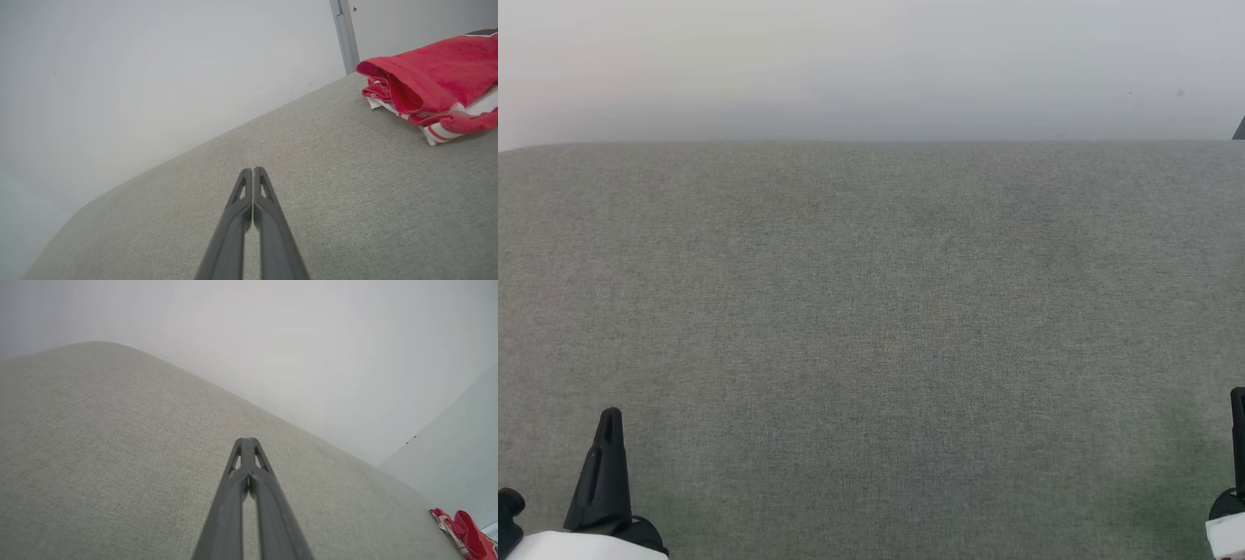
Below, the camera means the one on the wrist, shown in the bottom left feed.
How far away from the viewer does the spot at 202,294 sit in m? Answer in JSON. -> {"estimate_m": 0.510}
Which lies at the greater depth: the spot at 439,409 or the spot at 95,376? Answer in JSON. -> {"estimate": "spot at 439,409"}
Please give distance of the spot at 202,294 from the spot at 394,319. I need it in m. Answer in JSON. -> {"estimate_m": 0.523}
